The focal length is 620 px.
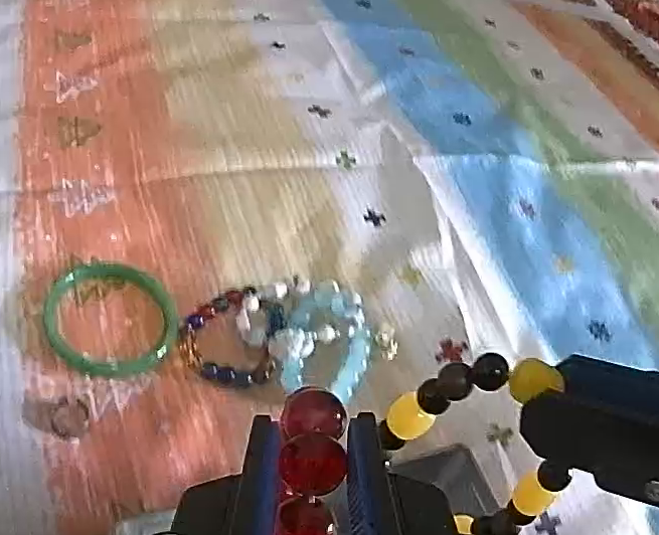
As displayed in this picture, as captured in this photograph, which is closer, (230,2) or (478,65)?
(230,2)

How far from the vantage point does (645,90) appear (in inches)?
30.93

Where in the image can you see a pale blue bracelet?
(327, 330)

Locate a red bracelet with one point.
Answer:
(307, 508)

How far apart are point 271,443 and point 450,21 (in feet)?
2.329

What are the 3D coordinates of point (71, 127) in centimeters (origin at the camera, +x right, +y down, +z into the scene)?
(-18.4, -10.2, 40.8)

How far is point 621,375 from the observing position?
138 mm

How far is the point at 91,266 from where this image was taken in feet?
1.081

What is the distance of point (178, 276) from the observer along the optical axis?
349 mm

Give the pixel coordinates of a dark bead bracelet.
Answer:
(226, 342)

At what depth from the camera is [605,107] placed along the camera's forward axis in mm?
681

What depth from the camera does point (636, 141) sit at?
2.100ft

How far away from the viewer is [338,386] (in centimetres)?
32.2

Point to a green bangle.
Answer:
(108, 319)

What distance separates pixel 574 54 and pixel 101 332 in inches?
29.01

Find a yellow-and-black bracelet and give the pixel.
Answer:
(468, 402)

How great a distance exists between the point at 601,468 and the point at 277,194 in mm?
314

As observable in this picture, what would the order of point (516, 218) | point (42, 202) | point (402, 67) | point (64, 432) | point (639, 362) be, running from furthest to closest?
point (402, 67) → point (516, 218) → point (639, 362) → point (42, 202) → point (64, 432)

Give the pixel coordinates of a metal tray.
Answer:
(443,478)

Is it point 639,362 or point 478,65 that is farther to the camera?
point 478,65

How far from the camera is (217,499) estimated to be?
0.303 feet

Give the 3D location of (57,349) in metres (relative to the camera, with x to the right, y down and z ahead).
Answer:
(-0.137, 0.041, 0.289)

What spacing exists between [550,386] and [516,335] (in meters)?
0.251
